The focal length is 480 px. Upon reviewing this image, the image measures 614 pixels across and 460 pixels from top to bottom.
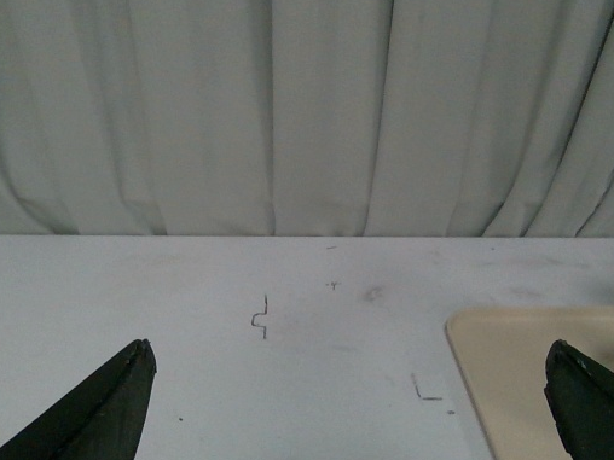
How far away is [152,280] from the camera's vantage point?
21.95 inches

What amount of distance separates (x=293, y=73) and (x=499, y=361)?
351mm

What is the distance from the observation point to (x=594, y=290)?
55.8 cm

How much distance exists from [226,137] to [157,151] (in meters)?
0.081

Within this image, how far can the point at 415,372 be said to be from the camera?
0.440 meters

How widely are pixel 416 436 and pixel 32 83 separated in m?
0.505

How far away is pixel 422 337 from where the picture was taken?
0.482 m

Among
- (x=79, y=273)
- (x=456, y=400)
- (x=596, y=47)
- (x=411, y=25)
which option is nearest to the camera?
(x=456, y=400)

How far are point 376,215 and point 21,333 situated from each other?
1.387ft

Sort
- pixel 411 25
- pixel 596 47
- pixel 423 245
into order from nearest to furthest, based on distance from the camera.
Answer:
pixel 411 25 < pixel 596 47 < pixel 423 245

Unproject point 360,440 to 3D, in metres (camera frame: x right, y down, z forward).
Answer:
(0.042, 0.165, 0.375)

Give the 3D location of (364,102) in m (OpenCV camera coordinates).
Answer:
(0.062, -0.138, 0.527)

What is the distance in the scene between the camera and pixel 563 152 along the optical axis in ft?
1.915

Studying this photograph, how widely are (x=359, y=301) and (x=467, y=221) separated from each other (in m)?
0.207

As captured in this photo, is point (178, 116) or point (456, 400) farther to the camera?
point (178, 116)

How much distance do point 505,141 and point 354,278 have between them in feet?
0.788

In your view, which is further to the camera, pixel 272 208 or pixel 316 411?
pixel 272 208

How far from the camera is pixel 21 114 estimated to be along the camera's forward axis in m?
0.531

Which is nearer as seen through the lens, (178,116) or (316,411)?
(316,411)

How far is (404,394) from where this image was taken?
0.416 m

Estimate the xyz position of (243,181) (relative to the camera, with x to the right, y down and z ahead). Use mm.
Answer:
(-77, -58, 584)

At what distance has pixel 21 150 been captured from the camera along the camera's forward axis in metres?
0.557

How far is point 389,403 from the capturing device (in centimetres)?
40.7
